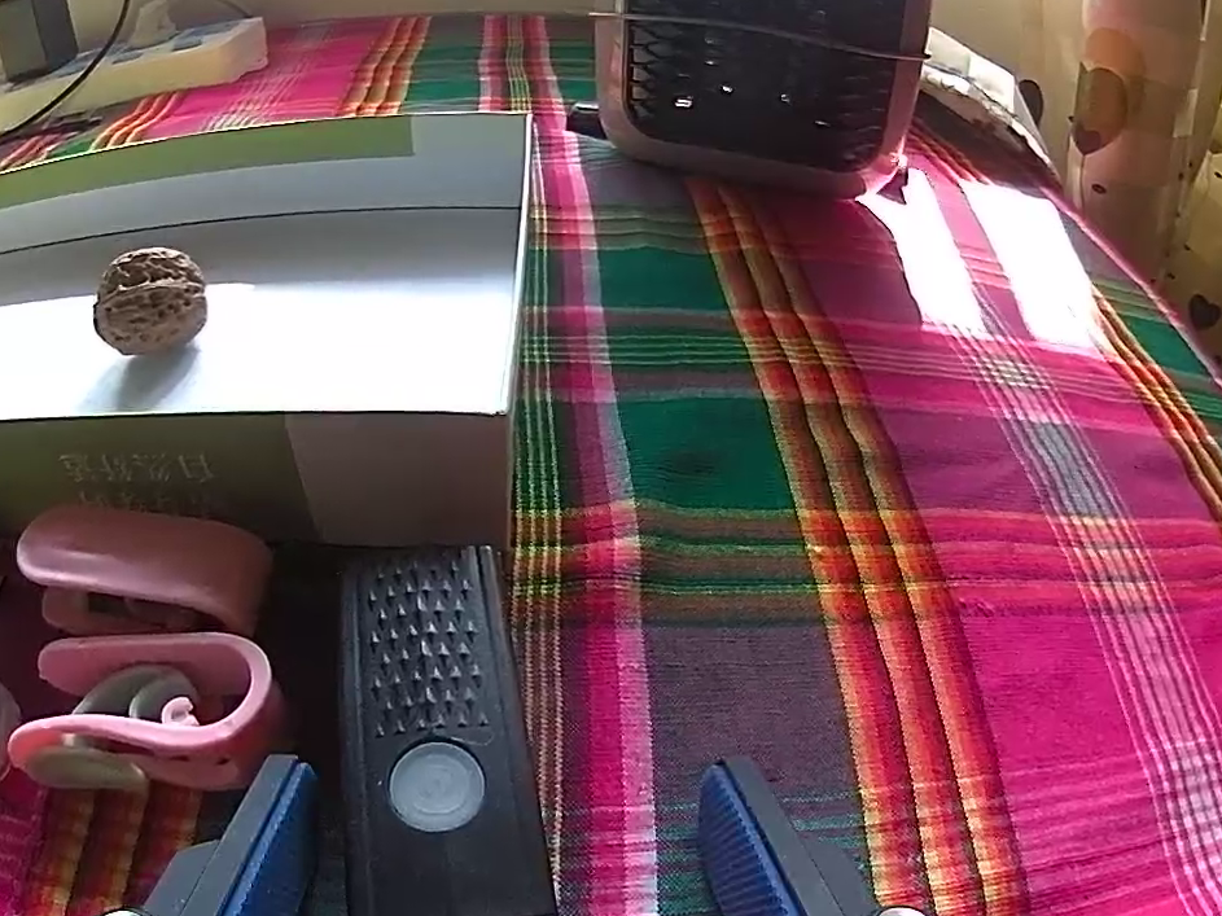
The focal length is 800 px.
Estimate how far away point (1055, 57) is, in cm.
31.9
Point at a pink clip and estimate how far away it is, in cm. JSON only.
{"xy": [172, 570], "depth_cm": 12.9}
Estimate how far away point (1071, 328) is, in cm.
21.6
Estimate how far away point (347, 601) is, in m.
0.124
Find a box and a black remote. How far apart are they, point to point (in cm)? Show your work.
Box: pixel (281, 454), depth ≈ 13.6 cm
Black remote: pixel (439, 787), depth ≈ 10.4 cm
Gap across the image ≈ 5.8 cm
Depth gap = 13.6 − 10.4 = 3.2 cm
Distance = √(gap across the image² + depth gap²) = √(5.8² + 3.2²) = 6.6 cm
